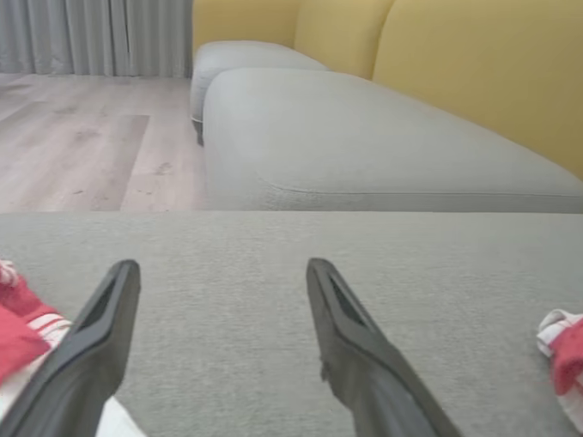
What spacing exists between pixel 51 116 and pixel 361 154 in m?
1.967

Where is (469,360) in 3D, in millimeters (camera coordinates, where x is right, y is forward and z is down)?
(95, 239, 77)

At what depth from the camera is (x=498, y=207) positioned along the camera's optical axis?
64.8cm

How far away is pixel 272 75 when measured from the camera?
4.313 ft

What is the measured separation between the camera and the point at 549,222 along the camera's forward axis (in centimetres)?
44.3

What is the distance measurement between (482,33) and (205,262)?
1.019 meters

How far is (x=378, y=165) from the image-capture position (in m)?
0.643

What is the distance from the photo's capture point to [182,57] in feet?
11.058

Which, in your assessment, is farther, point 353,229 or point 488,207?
point 488,207

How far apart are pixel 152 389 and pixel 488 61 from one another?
107.5 cm

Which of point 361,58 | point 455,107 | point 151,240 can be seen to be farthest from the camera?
point 361,58

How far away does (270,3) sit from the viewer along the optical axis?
2.613m

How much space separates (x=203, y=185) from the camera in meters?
1.408

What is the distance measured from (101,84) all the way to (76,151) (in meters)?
1.505

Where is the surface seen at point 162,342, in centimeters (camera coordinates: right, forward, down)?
(-7.1, 22.1, 6.9)

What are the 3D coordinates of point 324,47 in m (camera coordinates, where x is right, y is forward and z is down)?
(0.148, 2.095, -0.816)

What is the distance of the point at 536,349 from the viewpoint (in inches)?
10.03

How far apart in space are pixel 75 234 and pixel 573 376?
1.113 ft

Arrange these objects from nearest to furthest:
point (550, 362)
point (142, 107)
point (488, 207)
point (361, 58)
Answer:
point (550, 362), point (488, 207), point (361, 58), point (142, 107)

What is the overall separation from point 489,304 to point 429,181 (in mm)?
367

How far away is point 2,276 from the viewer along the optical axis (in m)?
0.212

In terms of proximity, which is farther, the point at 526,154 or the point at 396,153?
the point at 526,154

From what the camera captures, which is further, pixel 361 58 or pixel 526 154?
pixel 361 58
